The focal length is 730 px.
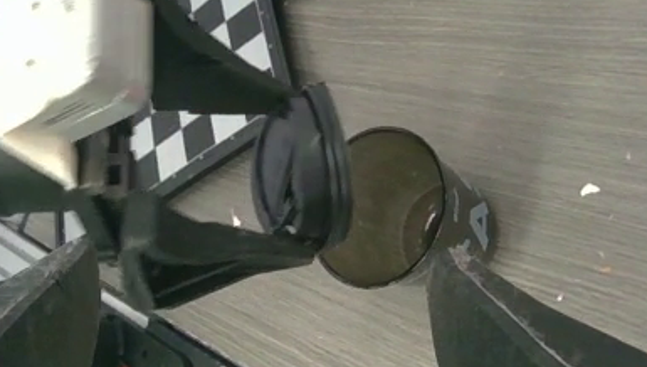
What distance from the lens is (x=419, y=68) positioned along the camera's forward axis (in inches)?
20.17

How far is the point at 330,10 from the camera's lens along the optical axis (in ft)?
1.898

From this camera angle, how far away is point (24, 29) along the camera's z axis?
215 mm

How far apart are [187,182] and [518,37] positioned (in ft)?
0.958

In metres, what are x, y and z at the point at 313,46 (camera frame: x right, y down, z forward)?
(-0.009, -0.109, 0.580)

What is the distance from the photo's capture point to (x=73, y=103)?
0.692ft

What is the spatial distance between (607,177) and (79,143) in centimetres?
29.4

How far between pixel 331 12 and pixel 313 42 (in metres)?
0.028

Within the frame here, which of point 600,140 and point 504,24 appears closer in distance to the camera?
point 600,140

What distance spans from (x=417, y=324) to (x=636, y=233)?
0.463 feet

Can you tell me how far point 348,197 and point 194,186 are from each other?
1.074 feet

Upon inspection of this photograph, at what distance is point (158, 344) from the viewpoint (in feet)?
1.973

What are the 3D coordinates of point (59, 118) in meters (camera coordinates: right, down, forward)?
(-0.080, -0.020, 0.216)

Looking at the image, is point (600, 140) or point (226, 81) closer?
point (226, 81)

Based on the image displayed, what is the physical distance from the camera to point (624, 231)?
0.402 meters

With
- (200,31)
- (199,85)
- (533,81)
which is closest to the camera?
(200,31)

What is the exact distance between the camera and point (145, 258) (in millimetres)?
263

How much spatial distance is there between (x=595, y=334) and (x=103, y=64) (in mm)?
155

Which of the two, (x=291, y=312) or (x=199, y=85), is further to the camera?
(x=291, y=312)

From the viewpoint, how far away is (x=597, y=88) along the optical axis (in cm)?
43.1

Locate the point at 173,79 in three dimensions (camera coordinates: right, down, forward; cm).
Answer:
(-7.1, -4.9, 33.7)

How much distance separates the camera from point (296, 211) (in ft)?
1.104

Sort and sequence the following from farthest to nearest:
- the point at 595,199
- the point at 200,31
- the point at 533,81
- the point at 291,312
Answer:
the point at 291,312
the point at 533,81
the point at 595,199
the point at 200,31
